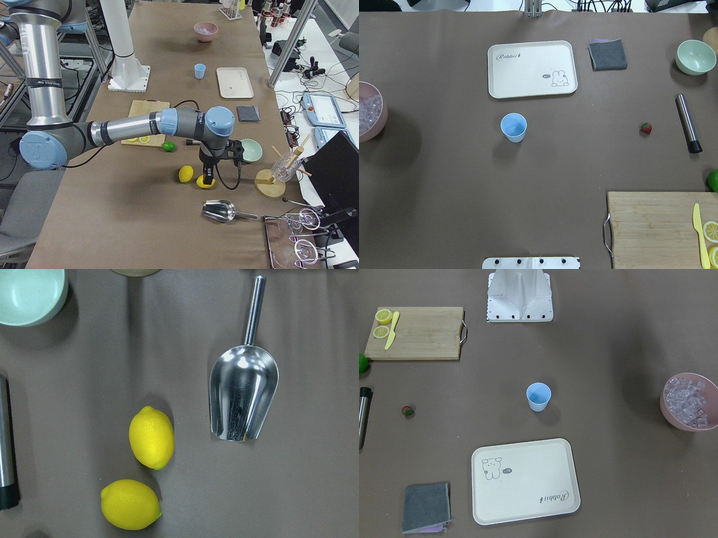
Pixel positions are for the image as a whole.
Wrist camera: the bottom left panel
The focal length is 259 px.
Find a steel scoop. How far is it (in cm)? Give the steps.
Pixel: (244, 398)
Edges: (225, 351), (278, 370)
Size in the image = √((278 - 225)² + (370 - 351)²) = 56 px
Physical size ≈ 7.9 cm
Depth = focal length × physical size / size in the image = 259 × 7.9 / 56 = 36.5 cm
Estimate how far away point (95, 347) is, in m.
0.409
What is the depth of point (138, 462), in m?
0.413
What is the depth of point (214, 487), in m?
0.415
